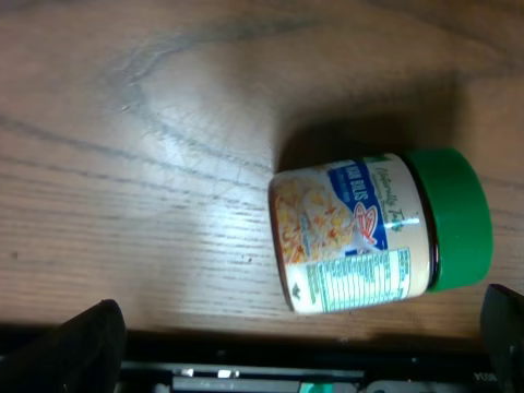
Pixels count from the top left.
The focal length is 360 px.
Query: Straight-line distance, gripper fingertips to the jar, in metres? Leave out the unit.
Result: 0.059
